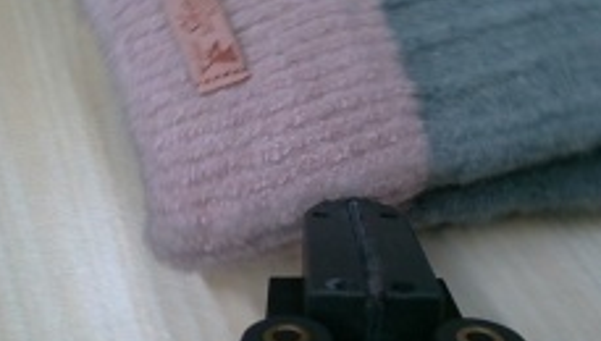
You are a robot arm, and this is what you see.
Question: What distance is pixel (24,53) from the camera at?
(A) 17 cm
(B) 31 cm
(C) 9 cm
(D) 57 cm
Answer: A

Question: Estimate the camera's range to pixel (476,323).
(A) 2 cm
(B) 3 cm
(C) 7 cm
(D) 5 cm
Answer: C

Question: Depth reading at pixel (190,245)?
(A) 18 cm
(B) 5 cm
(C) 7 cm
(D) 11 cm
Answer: D

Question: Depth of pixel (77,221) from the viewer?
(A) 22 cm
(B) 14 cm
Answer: B

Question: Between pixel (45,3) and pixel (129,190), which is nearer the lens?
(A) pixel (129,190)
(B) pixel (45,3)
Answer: A

